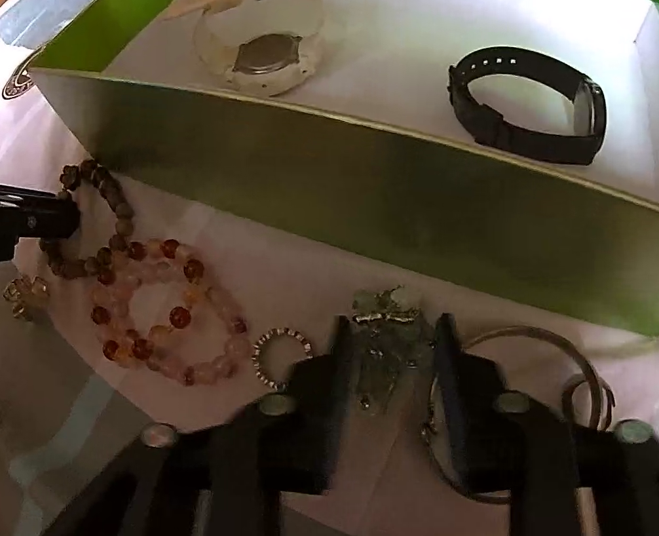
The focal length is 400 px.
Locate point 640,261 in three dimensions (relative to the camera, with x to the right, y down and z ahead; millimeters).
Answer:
(77, 0, 79)

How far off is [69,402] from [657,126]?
0.986 feet

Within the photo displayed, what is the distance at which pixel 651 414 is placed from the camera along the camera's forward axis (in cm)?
10.5

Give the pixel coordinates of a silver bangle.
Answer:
(566, 355)

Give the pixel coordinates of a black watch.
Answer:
[527,113]

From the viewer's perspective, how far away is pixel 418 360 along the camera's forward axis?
0.422ft

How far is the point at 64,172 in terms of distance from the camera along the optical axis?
0.18 meters

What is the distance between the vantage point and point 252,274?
0.495 ft

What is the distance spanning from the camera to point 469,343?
0.13m

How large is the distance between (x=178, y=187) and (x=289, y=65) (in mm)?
76

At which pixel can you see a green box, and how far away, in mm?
(403, 199), 100 mm

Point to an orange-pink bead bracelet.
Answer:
(159, 316)

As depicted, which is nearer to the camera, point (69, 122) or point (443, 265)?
point (443, 265)

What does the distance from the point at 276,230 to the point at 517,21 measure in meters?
0.19

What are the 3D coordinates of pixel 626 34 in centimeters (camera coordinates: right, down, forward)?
(18.3, -14.6, 17.1)

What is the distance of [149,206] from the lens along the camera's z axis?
171 mm

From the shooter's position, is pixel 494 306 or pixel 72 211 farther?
pixel 72 211

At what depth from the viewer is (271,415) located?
0.259ft

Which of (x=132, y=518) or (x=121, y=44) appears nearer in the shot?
(x=132, y=518)

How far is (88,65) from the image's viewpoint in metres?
0.15

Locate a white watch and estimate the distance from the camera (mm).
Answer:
[261, 27], 180 mm

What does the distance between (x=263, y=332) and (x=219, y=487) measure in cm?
8.3

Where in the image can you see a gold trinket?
(25,297)
